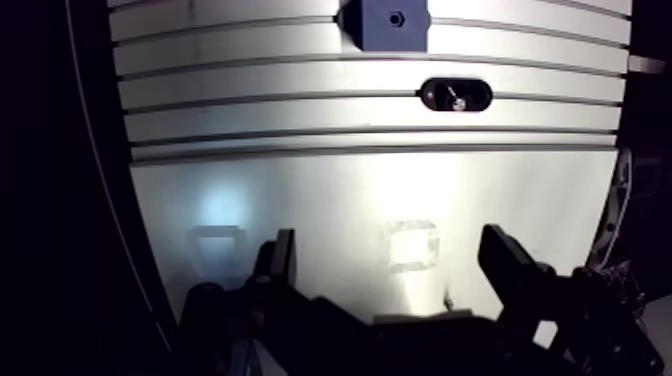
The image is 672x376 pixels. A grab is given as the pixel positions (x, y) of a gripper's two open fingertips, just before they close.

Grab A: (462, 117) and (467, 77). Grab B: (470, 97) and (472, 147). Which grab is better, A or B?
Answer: A

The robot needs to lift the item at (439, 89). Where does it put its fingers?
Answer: [[463, 72], [463, 123]]

